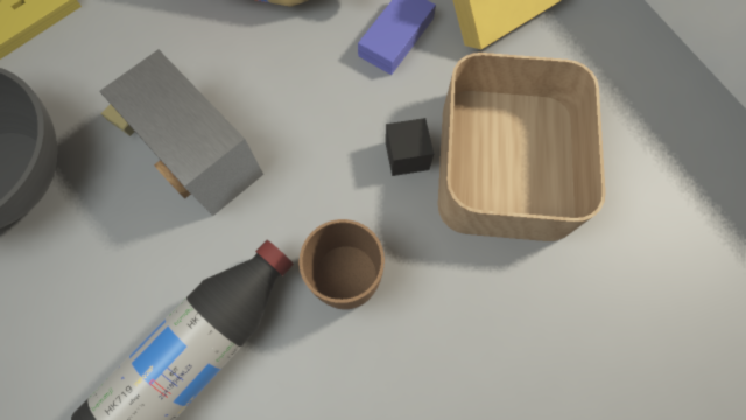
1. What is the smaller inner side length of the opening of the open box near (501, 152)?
0.119 m
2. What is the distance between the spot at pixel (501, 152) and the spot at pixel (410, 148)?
0.094 m
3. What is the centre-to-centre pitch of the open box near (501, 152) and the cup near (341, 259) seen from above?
0.183 m
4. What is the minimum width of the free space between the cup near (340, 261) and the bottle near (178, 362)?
0.011 m
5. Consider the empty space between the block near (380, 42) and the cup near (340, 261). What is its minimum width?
0.175 m
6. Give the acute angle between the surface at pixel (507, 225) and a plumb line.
0°
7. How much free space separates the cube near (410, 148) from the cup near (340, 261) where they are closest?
0.071 m
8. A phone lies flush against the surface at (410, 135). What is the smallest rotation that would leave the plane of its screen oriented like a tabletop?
0°
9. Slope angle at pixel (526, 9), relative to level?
51°
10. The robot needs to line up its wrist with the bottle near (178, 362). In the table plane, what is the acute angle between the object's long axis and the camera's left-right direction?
49°
